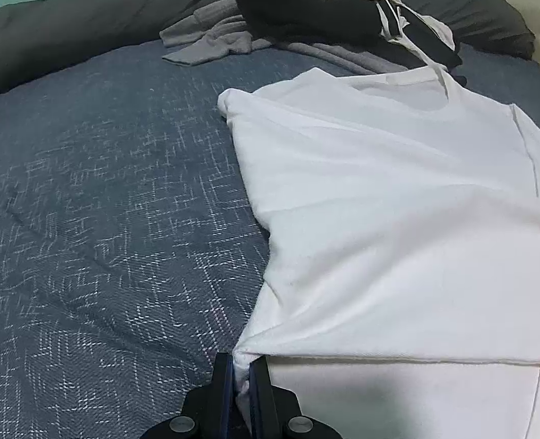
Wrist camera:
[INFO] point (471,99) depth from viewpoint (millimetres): 336
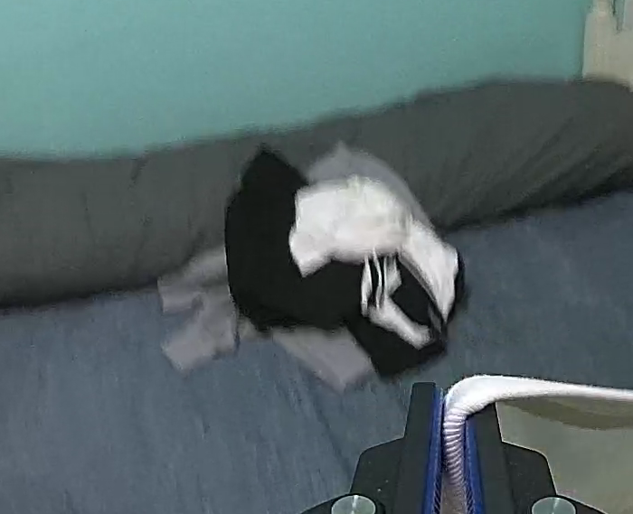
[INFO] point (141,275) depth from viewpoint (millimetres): 1004
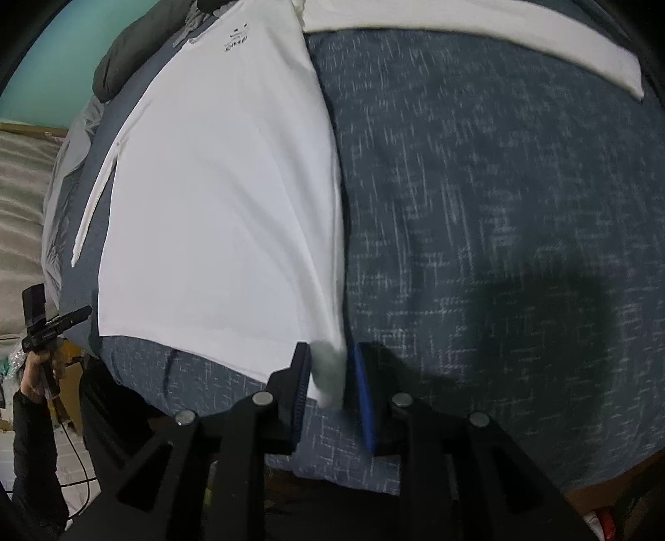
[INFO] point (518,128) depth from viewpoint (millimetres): 84
